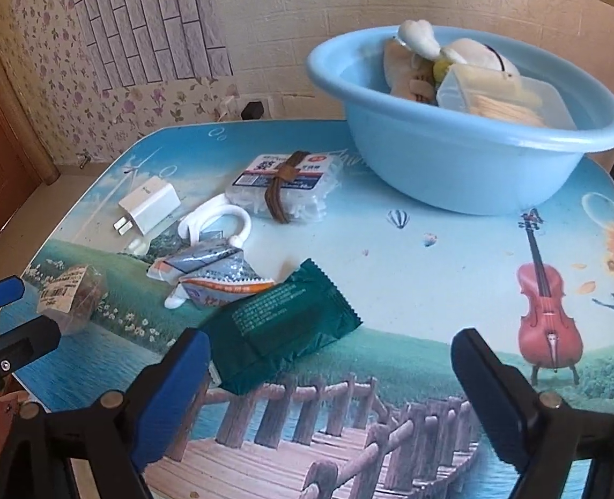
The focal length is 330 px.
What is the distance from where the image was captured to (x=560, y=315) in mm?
153

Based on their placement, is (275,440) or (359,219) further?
(359,219)

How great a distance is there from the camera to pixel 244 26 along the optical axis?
2.299 ft

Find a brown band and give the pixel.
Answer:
(286,173)

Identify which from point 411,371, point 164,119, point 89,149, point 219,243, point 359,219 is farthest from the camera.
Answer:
point 89,149

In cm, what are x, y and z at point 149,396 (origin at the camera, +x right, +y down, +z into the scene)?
(-4.1, 3.8, 7.1)

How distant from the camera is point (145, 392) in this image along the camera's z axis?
0.073 m

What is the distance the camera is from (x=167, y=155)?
353mm

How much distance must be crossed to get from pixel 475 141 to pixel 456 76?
5.6 centimetres

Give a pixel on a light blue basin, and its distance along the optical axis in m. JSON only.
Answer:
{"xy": [442, 177], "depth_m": 0.188}

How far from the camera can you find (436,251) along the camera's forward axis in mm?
203

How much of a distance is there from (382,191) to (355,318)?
0.116m

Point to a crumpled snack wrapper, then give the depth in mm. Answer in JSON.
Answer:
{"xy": [212, 274], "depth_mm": 181}

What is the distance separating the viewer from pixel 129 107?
41.85 inches

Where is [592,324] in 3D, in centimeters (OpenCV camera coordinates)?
(17.5, 4.9, 14.3)

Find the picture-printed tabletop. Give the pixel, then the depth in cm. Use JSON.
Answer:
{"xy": [442, 263], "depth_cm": 19.6}

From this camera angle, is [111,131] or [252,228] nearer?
[252,228]

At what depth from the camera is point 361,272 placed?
0.660 ft

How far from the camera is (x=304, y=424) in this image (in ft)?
0.476

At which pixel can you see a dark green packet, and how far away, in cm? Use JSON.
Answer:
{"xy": [281, 322], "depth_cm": 17.4}

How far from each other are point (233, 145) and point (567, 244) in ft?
1.074

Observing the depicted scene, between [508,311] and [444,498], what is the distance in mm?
111

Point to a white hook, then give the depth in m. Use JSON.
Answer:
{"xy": [217, 220], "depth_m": 0.255}
